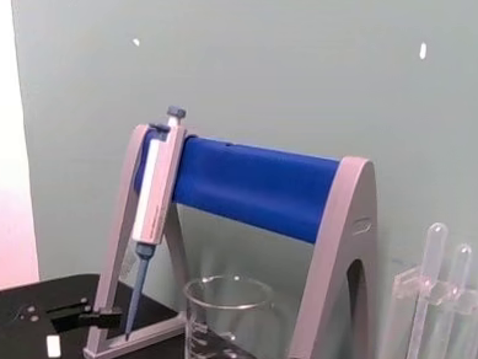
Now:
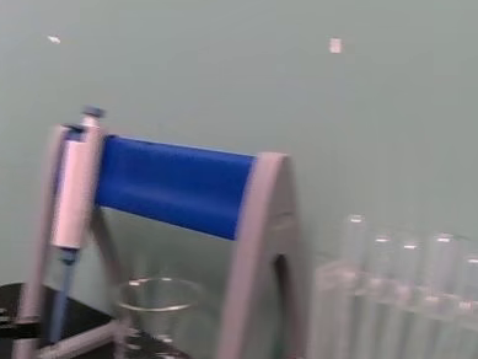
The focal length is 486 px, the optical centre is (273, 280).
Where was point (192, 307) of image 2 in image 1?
[258, 308]
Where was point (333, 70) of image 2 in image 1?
[419, 75]
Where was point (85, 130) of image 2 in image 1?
[169, 130]
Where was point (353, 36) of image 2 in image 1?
[442, 40]
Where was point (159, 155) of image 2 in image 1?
[239, 156]
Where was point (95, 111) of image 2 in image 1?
[178, 112]
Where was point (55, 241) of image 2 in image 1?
[134, 236]
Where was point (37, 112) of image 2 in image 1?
[116, 111]
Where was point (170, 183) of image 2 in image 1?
[249, 184]
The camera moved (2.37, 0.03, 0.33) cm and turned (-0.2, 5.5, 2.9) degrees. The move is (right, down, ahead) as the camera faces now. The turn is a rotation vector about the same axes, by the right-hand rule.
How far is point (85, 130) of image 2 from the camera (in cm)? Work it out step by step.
Same point in image 1: (169, 130)
Lens distortion: small
With the camera's turn undone = (169, 130) rotated by (0.2, -5.5, -2.9) degrees = (111, 131)
Disparity in x = 111 − 85 = 26 px
Pixels from centre = 111 − 273 = -162 px
Depth = (focal length × move right − pixels from centre × move ahead) / disparity = (486 × 2.37 − (-162) × 0.33) / 26 = (1151.82 − (-53.46)) / 26 = 1205.28 / 26 = 46.4 cm
